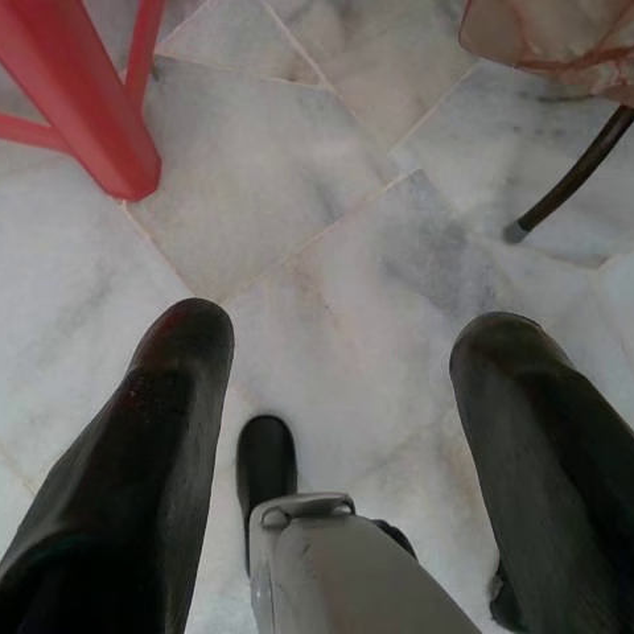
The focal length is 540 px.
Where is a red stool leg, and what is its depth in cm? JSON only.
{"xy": [45, 40], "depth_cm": 39.5}
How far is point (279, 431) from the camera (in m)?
0.630
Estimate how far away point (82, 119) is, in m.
0.492
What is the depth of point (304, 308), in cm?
66.2
